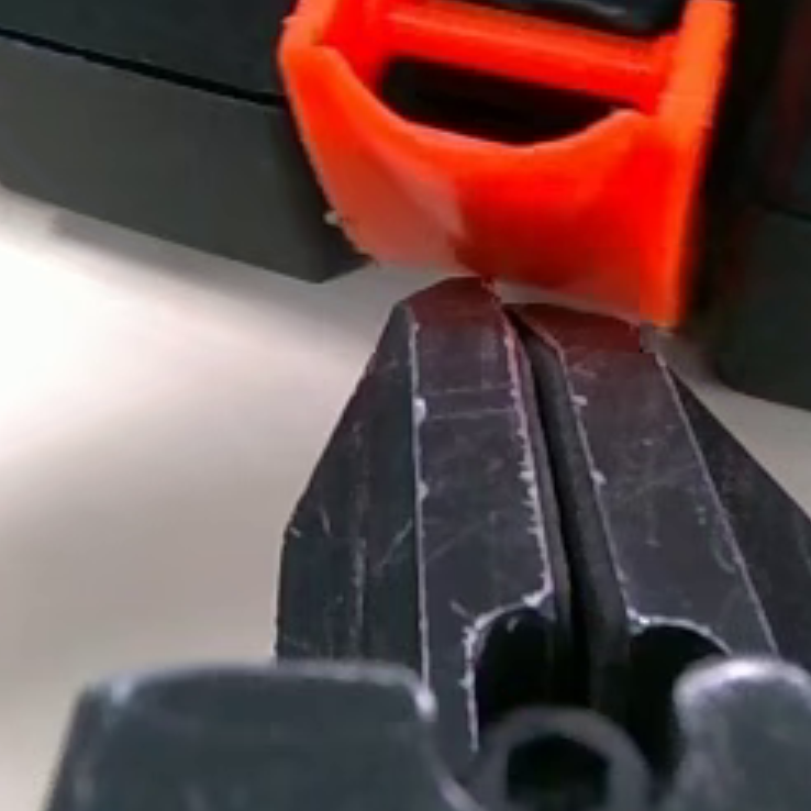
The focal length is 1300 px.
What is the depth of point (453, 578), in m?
0.062
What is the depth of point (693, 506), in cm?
6.8
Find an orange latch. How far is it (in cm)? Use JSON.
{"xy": [512, 153], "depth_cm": 7.9}
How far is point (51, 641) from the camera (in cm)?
10.2
